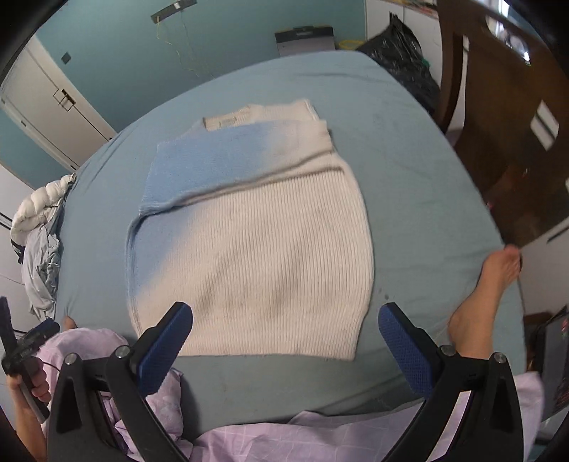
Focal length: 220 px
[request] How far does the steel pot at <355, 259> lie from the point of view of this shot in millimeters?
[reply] not in this picture
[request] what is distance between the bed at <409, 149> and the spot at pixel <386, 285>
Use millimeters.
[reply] 264
